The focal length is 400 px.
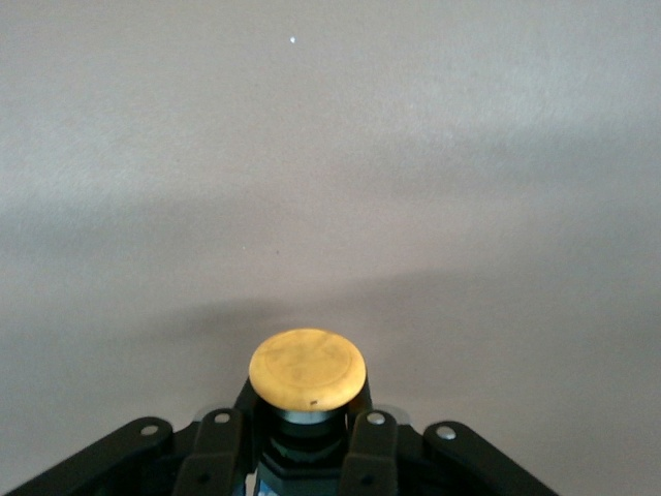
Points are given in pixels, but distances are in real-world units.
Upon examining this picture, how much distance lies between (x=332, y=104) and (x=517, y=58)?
0.100 metres

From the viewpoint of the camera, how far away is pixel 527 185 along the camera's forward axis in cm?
22.2

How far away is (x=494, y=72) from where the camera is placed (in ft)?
0.682

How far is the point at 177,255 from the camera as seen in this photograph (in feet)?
0.716

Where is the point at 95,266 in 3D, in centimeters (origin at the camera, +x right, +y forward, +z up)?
(-13.0, 21.7, -0.7)

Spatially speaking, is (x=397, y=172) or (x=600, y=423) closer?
(x=397, y=172)

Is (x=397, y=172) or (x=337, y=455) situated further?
(x=397, y=172)

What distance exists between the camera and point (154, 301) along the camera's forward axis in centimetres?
22.3

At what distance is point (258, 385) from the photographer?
4.98 inches

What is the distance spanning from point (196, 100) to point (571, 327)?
0.251 meters

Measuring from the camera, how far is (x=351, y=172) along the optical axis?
0.704 feet

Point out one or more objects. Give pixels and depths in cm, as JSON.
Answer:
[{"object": "button", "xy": [307, 369], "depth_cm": 12.8}]

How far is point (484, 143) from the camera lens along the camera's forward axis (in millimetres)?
216

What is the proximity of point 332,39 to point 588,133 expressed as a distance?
14.8 cm

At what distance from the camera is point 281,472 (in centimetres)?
13.0

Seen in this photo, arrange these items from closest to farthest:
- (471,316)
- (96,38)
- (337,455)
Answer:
1. (337,455)
2. (96,38)
3. (471,316)

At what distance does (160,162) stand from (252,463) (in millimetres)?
154

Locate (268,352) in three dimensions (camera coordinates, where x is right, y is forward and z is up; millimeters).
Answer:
(-22, 135, -34)
